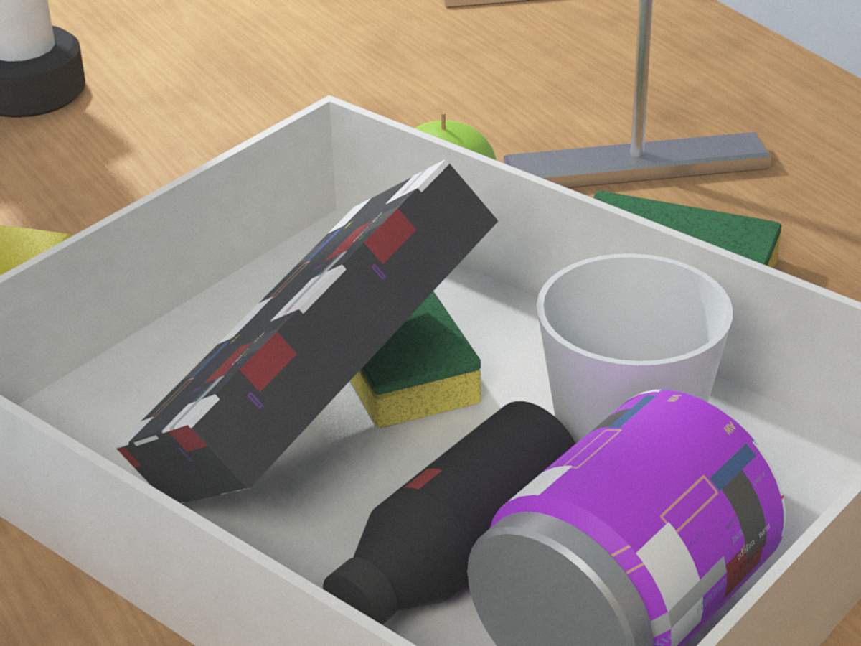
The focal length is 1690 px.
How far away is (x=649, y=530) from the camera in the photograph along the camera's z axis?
648 millimetres

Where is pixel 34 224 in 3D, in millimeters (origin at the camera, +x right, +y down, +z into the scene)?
(-234, -58, 1002)

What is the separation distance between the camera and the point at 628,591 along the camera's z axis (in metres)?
0.636

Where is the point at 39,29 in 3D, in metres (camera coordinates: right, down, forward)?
(-0.253, -0.190, 1.098)

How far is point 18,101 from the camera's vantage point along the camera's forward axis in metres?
1.100

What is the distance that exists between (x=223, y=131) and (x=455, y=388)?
33.2cm

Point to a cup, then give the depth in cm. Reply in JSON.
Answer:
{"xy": [628, 327], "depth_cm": 81.2}

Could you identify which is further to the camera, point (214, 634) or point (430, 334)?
point (430, 334)

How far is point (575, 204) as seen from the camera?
871 mm

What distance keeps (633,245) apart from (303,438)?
193 mm

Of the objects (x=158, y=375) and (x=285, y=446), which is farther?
(x=158, y=375)

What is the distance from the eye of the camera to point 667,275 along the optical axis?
79.4 cm

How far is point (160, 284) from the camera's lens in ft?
2.973

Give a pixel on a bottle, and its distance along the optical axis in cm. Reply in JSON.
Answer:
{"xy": [446, 513], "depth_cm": 71.1}

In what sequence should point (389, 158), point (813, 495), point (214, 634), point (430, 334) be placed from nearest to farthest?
point (214, 634), point (813, 495), point (430, 334), point (389, 158)

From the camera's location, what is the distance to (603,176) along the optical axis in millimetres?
1019

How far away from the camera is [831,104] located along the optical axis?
1.102 meters

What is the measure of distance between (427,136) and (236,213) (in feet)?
0.373

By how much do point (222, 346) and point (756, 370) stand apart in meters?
0.264
